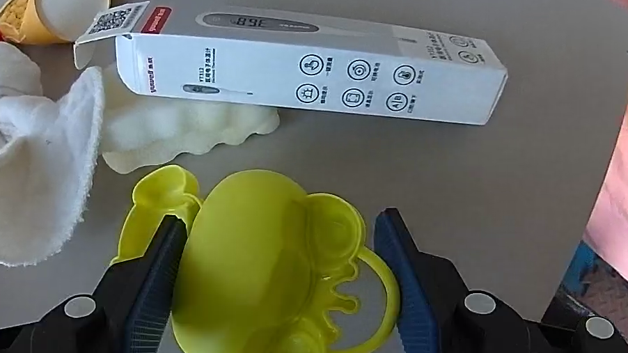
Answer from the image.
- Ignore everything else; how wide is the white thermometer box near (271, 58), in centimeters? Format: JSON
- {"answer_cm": 3.6}
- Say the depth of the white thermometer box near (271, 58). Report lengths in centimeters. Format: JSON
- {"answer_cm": 14.7}
